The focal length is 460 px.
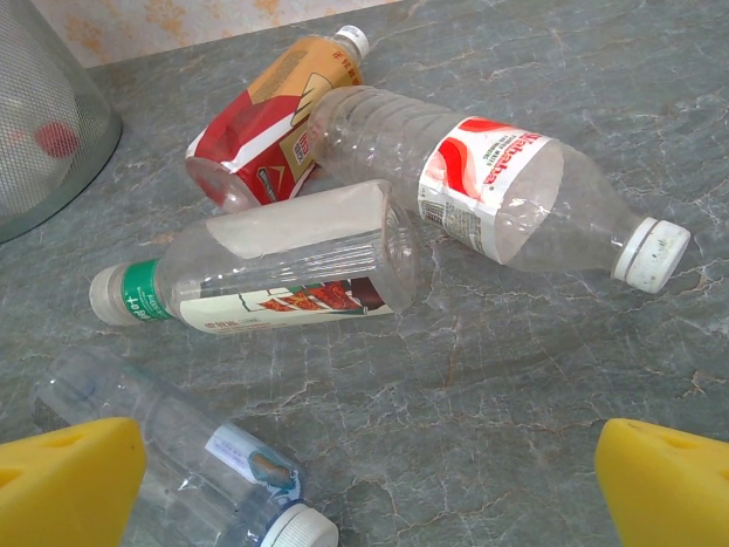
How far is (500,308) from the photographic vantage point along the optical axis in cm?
24.5

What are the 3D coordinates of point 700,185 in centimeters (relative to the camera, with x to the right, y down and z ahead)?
(18.6, -4.9, 24.8)

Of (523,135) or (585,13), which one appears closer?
(523,135)

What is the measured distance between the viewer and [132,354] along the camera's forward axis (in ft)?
1.008

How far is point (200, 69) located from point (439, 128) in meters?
0.389

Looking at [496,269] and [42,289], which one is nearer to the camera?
[496,269]

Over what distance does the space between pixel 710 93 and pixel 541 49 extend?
0.125 metres

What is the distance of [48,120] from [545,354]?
0.450m

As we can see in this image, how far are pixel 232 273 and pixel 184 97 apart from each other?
346 mm

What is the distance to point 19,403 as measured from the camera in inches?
12.34

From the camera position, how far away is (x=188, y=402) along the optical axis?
23.0 centimetres

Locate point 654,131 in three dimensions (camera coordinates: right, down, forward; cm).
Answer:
(18.0, -8.8, 27.8)

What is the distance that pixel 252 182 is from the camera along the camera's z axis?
0.960ft

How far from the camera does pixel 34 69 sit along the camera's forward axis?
391mm

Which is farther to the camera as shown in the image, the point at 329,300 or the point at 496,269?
the point at 496,269

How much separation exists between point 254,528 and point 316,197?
152 mm

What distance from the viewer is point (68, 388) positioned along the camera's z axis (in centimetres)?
23.5

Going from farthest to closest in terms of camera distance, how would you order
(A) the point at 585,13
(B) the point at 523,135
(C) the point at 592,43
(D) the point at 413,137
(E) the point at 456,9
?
(E) the point at 456,9
(A) the point at 585,13
(C) the point at 592,43
(D) the point at 413,137
(B) the point at 523,135

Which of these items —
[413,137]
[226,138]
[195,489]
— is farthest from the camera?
[226,138]

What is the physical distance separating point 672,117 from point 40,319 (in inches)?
18.60

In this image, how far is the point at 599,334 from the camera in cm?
22.1

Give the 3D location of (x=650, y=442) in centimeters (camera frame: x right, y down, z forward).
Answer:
(4.9, 2.9, 7.8)

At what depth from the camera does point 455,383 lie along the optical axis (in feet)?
0.754
